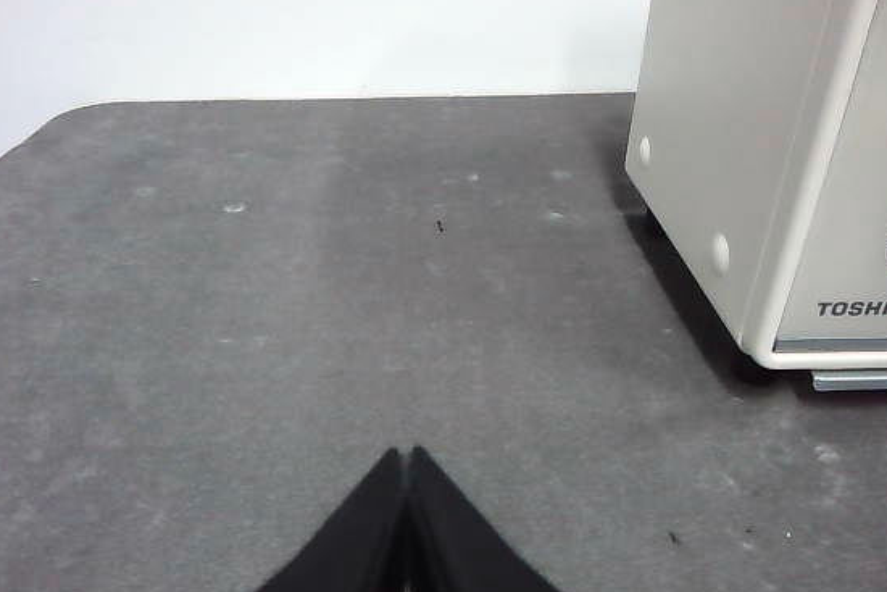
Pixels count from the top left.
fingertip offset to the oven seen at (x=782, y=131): 139 millimetres to the right, then 31 millimetres up, then 173 millimetres forward
